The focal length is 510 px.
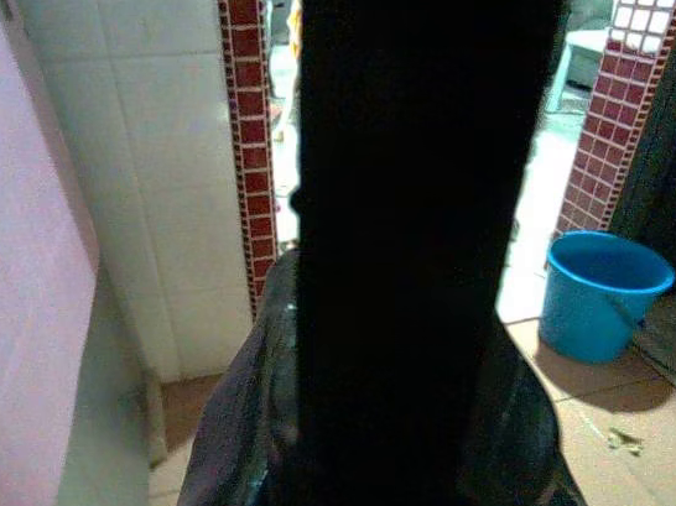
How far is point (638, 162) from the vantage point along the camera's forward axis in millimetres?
1244

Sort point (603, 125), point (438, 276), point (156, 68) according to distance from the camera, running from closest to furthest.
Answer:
1. point (438, 276)
2. point (156, 68)
3. point (603, 125)

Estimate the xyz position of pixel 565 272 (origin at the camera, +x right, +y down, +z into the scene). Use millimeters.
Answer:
(513, 45, 1162)

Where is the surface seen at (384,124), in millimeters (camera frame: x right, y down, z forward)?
(5, -14, 57)

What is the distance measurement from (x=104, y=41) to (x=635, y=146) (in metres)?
1.157

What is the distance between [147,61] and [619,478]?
1.165 metres

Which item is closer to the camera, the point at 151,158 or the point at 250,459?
the point at 250,459

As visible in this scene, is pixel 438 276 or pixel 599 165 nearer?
pixel 438 276

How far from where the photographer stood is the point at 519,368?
0.073m

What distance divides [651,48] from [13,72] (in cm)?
122.9

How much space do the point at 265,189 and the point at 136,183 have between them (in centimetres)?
23.9

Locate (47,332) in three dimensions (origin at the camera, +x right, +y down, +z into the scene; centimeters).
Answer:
(-31.0, 8.4, 52.4)

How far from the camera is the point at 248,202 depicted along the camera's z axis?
990mm

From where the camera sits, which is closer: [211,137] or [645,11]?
[211,137]

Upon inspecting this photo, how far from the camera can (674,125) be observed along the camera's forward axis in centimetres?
120.7

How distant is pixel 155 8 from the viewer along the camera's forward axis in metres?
0.796

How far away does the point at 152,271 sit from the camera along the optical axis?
40.33 inches

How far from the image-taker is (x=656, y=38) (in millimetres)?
1130

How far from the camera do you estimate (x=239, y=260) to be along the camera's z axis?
1.056 meters

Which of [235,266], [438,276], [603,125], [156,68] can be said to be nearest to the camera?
[438,276]

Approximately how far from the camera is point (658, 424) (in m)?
1.106

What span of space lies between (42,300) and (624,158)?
1263 millimetres

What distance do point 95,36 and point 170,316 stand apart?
0.567 m
